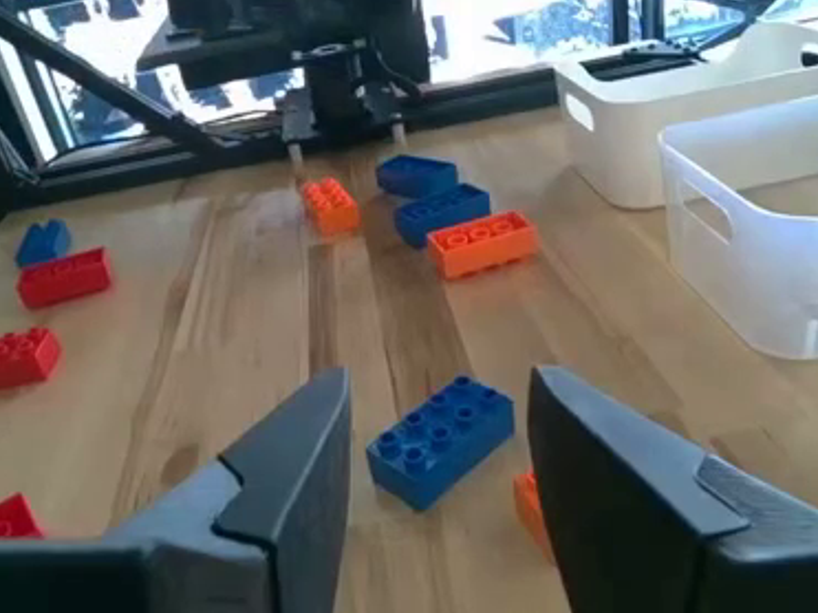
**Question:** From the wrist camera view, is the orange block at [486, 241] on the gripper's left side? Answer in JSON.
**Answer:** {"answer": false}

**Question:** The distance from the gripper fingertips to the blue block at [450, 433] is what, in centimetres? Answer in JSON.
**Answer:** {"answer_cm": 20.6}

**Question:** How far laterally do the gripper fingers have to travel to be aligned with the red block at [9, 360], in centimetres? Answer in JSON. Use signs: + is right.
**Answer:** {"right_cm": -23.6}

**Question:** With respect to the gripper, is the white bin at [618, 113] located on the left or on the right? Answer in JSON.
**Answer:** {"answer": "right"}

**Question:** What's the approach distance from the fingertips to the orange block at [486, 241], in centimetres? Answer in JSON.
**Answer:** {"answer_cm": 34.3}

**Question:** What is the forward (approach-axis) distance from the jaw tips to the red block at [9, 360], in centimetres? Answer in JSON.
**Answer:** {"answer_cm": 28.8}

